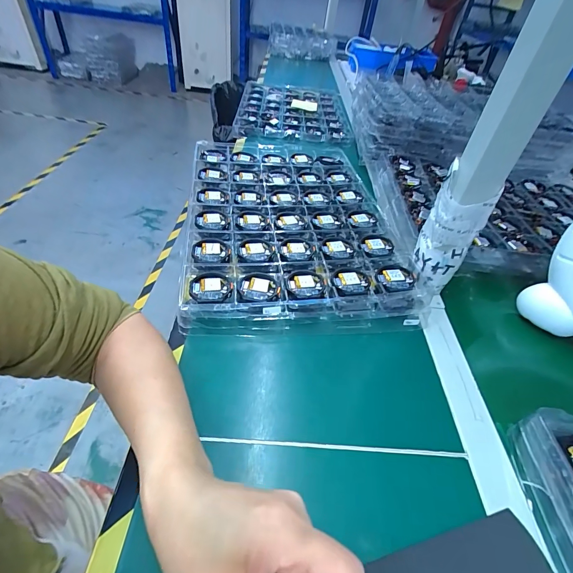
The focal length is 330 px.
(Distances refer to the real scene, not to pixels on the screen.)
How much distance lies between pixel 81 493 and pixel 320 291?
0.382 metres

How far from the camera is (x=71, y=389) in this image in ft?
3.506

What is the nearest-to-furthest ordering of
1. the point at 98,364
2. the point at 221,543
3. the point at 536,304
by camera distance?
the point at 221,543
the point at 98,364
the point at 536,304

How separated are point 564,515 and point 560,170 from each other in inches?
29.56

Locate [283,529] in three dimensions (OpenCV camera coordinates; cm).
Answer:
(-0.1, 11.1, 15.0)

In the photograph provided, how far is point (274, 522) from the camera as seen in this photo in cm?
15.2

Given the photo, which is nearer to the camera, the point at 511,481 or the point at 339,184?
the point at 511,481

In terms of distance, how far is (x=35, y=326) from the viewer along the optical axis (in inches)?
9.06

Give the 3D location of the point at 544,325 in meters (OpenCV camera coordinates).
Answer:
(0.337, 0.052, 0.430)

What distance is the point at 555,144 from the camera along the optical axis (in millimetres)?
685

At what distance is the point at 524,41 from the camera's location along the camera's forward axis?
11.08 inches

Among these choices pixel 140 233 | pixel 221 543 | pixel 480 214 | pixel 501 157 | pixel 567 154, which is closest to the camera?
pixel 221 543

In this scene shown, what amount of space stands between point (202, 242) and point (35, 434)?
3.201 ft

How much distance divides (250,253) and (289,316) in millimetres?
116

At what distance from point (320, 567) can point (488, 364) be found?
47.7 cm

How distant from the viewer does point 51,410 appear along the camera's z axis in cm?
102.9

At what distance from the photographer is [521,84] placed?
0.282 m

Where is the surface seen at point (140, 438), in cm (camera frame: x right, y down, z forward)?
(-9.6, 10.1, 21.7)

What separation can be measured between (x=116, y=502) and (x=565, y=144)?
962 millimetres

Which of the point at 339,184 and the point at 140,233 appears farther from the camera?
the point at 140,233

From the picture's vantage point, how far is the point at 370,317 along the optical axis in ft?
1.286

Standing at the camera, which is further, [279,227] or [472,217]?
[279,227]

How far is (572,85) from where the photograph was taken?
5.156 feet
